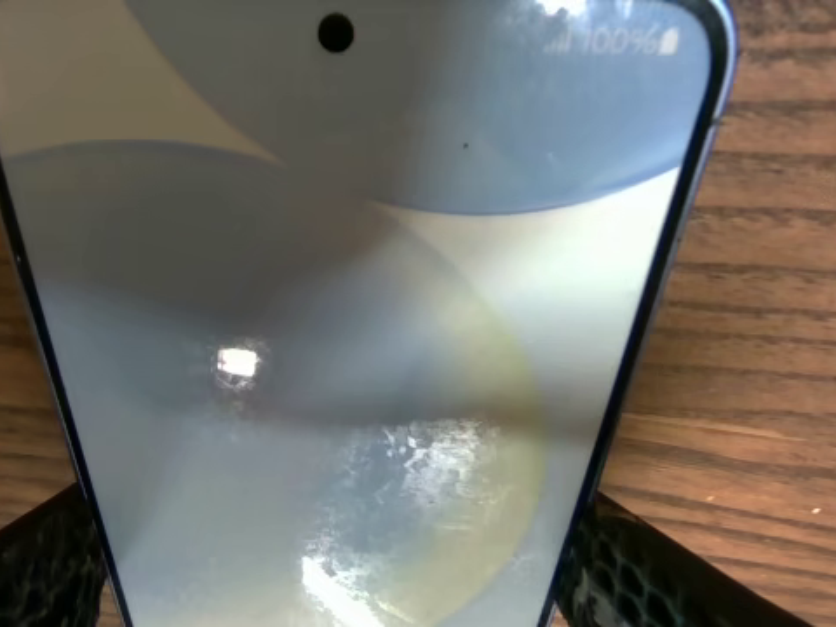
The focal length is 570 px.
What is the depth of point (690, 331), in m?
0.079
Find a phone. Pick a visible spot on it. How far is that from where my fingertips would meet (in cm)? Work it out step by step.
Where the fingertips would meet: pixel (339, 515), depth ≈ 9.5 cm
Phone: pixel (345, 194), depth ≈ 6.3 cm
Ahead = object depth − fingertip depth = 6.3 − 9.5 = -3.2 cm
Right of the fingertips ≈ 0.1 cm
Down from the fingertips ≈ -4.7 cm
Distance = √(ahead² + right² + down²) = √((-3.2)² + 0.1² + (-4.7)²) = 5.7 cm
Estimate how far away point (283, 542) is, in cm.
8.9
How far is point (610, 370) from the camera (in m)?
0.072
